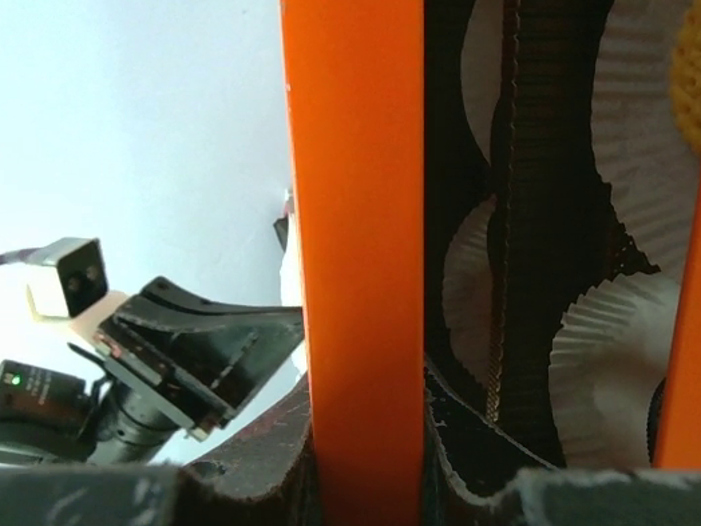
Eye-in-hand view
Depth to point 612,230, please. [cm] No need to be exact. about 20 cm
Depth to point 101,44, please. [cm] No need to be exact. about 70 cm
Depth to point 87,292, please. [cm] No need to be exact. about 39 cm
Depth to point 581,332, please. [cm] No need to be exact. about 22 cm
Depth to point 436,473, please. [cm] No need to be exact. about 7 cm
